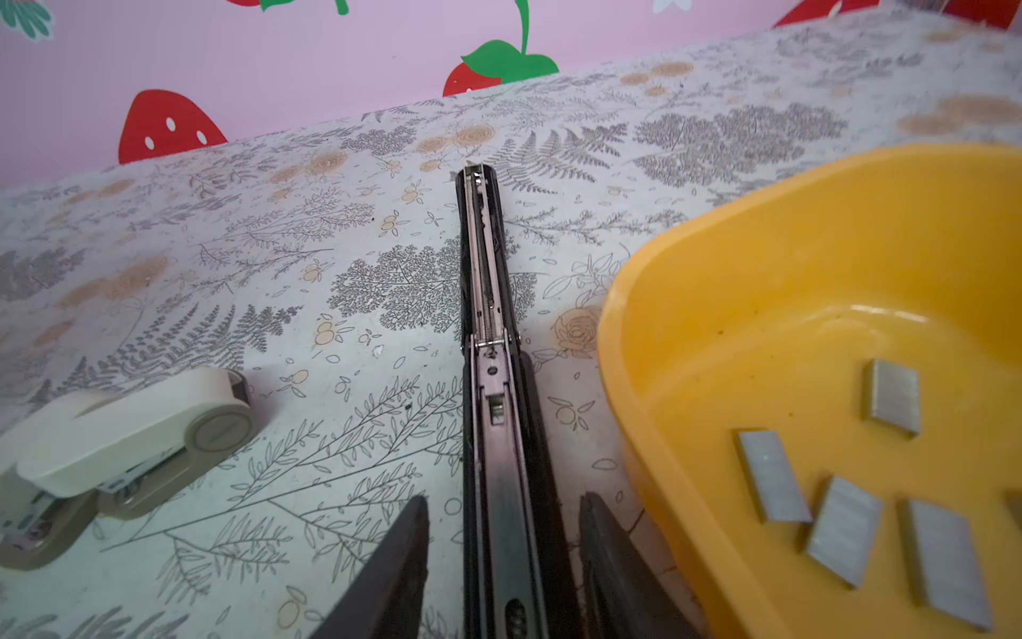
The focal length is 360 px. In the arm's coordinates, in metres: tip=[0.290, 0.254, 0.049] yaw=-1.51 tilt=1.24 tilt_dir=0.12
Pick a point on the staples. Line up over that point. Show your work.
Staples: at (775, 475)
Spot straight below the gripper: (512, 535)
Gap right in the picture ~ 0.085 m
Gap up in the picture ~ 0.015 m
Picture right, in the arm's axes = (cos(yaw), sin(yaw)) = (cos(-1.51), sin(-1.51)) = (0.061, -0.998)
Picture up, in the arm's axes = (-sin(yaw), cos(yaw)) = (0.998, 0.061)
Move = gap right * picture right + gap up * picture up = 0.085 * (0.061, -0.998) + 0.015 * (0.998, 0.061) = (0.020, -0.084) m
Target = tip + move = (0.290, 0.254) + (0.020, -0.084) = (0.310, 0.170) m
Length of the move = sqrt(0.020**2 + (-0.084)**2) = 0.086 m
Already lined up (within 0.02 m)? 0.086 >= 0.02, so no
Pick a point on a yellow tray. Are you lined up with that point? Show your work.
Yellow tray: at (691, 265)
Spot straight below the gripper: (512, 535)
Gap right in the picture ~ 0.067 m
Gap up in the picture ~ 0.062 m
Picture right, in the arm's axes = (cos(yaw), sin(yaw)) = (cos(-1.51), sin(-1.51)) = (0.061, -0.998)
Picture up, in the arm's axes = (-sin(yaw), cos(yaw)) = (0.998, 0.061)
Move = gap right * picture right + gap up * picture up = 0.067 * (0.061, -0.998) + 0.062 * (0.998, 0.061) = (0.066, -0.063) m
Target = tip + move = (0.290, 0.254) + (0.066, -0.063) = (0.356, 0.191) m
Length of the move = sqrt(0.066**2 + (-0.063)**2) = 0.091 m
Lined up (within 0.02 m)? 0.091 >= 0.02, so no
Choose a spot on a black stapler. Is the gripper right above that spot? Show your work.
Black stapler: at (498, 414)
Spot straight below the gripper: (512, 535)
Gap right in the picture ~ -0.004 m
Gap up in the picture ~ 0.036 m
Picture right, in the arm's axes = (cos(yaw), sin(yaw)) = (cos(-1.51), sin(-1.51)) = (0.061, -0.998)
Picture up, in the arm's axes = (-sin(yaw), cos(yaw)) = (0.998, 0.061)
Move = gap right * picture right + gap up * picture up = -0.004 * (0.061, -0.998) + 0.036 * (0.998, 0.061) = (0.036, 0.006) m
Target = tip + move = (0.290, 0.254) + (0.036, 0.006) = (0.326, 0.260) m
Length of the move = sqrt(0.036**2 + 0.006**2) = 0.036 m
Lined up (within 0.02 m)? 0.036 >= 0.02, so no
